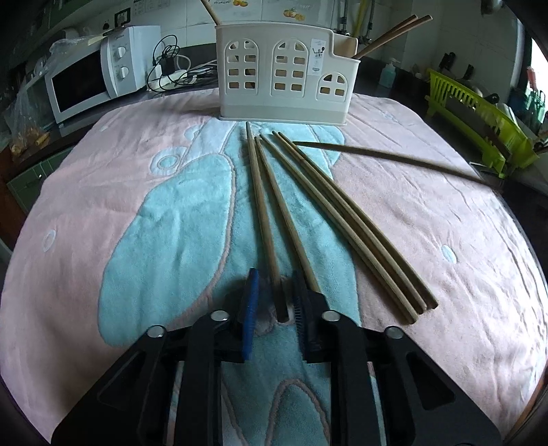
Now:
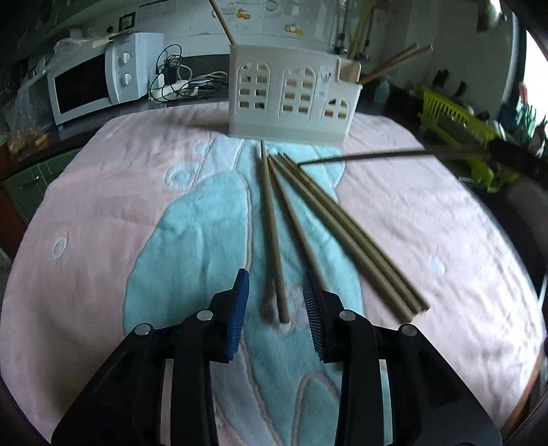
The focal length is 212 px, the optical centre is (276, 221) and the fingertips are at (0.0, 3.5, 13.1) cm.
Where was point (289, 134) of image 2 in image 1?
[283, 114]
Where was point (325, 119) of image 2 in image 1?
[322, 96]
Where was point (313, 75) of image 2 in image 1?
[305, 50]
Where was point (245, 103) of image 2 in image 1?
[235, 83]
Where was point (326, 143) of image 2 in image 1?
[324, 122]
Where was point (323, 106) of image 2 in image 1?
[318, 82]
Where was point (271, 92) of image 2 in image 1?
[260, 70]
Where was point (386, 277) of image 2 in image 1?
[386, 268]
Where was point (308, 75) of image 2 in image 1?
[299, 50]
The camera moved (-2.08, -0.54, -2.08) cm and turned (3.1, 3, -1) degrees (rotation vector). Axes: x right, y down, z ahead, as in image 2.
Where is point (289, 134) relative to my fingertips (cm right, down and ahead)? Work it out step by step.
Same point in image 1: (283, 114)
Lens distortion: small
Without the rotation = (283, 114) rotated by (-3.1, -3, 1) degrees = (274, 128)
Parallax in x = 274 − 289 = -15 px
Pixels from centre = 274 − 276 = -2 px
Depth = (focal length × move right − pixels from centre × move ahead) ÷ parallax = (212 × (-2.08) − (-2) × (-2.08)) ÷ (-15) = (-440.96 − 4.16) ÷ (-15) = -445.12 ÷ (-15) = 29.7 cm
Right of the camera ≈ 2.0 cm
Down from the camera ≈ -13.0 cm
Offset = (right, down, depth) − fingertips = (2.0, -13.0, 29.7) − (0.0, 3.5, 13.1) = (2.0, -16.5, 16.6) cm
Between the fingers? no
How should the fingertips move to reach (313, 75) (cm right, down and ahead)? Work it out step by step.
Same point in image 1: (305, 50)
Lens distortion: noticeable, but triangulation still works here
Without the rotation = (305, 50) rotated by (-3.1, -3, 1) degrees = (296, 69)
Parallax in x = 296 − 313 = -17 px
Pixels from centre = 296 − 276 = 20 px
Depth = (focal length × move right − pixels from centre × move ahead) ÷ parallax = (212 × (-2.08) − 20 × (-2.08)) ÷ (-17) = (-440.96 − (-41.6)) ÷ (-17) = -399.36 ÷ (-17) = 23.5 cm
Right of the camera ≈ 5.2 cm
Down from the camera ≈ -19.9 cm
Offset = (right, down, depth) − fingertips = (5.2, -19.9, 23.5) − (0.0, 3.5, 13.1) = (5.2, -23.4, 10.4) cm
Between the fingers? no
